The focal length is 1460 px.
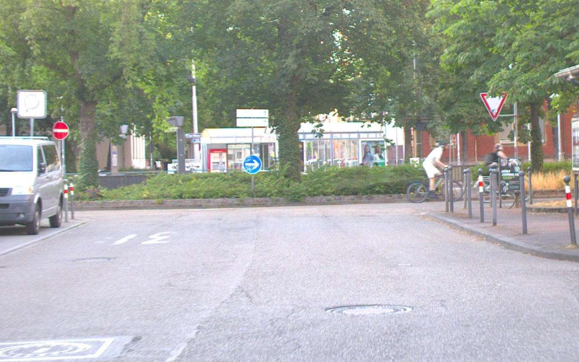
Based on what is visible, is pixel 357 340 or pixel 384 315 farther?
pixel 384 315

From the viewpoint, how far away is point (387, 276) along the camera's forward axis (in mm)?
17410

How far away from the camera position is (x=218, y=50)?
48.6 m

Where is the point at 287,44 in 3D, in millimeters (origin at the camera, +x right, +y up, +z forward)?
(-76, 4462, 47869)

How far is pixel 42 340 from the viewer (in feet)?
39.7

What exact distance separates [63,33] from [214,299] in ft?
113

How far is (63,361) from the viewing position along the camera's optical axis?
35.8 ft

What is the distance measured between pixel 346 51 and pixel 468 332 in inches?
1351

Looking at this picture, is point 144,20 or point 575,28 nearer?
point 575,28

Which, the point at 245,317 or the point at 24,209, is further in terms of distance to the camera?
the point at 24,209

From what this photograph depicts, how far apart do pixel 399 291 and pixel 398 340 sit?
13.0 feet

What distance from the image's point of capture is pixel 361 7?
46.7 metres

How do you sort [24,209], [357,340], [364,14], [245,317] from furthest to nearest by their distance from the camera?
[364,14] → [24,209] → [245,317] → [357,340]

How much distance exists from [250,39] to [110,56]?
17.8 ft

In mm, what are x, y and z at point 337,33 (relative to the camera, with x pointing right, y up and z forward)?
(1493, 4583, 45422)

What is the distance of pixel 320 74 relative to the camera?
164ft

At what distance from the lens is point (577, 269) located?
1833 centimetres

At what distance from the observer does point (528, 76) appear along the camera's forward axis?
30.3 metres

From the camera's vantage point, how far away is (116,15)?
4734 centimetres

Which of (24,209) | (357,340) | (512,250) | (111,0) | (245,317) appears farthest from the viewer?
(111,0)

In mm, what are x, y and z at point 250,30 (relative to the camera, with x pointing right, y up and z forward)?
(-1334, 5119, 49783)

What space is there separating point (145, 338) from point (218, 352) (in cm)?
124

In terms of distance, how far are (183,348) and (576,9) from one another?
2158cm
